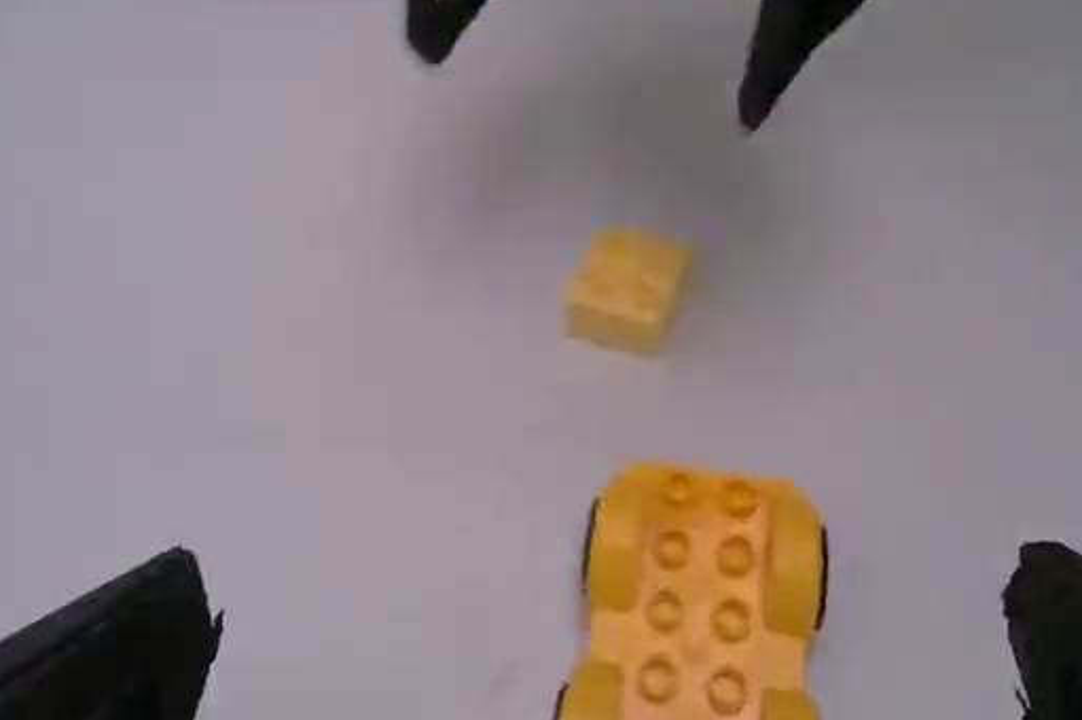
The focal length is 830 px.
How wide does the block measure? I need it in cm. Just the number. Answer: 3.6
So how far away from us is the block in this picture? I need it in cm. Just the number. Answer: 27.1
